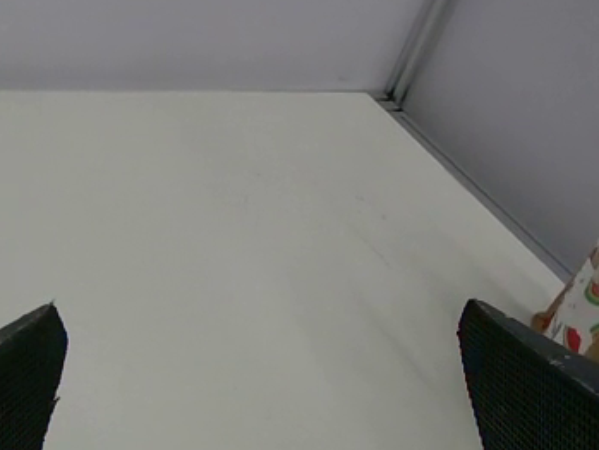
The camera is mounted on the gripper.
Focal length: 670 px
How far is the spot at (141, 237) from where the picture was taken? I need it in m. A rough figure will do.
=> 0.60 metres
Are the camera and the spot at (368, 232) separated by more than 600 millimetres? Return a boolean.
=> True
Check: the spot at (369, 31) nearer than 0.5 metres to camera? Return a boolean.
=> False
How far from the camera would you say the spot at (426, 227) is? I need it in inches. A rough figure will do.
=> 30 inches
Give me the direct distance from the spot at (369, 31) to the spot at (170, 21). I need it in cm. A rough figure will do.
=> 31 centimetres
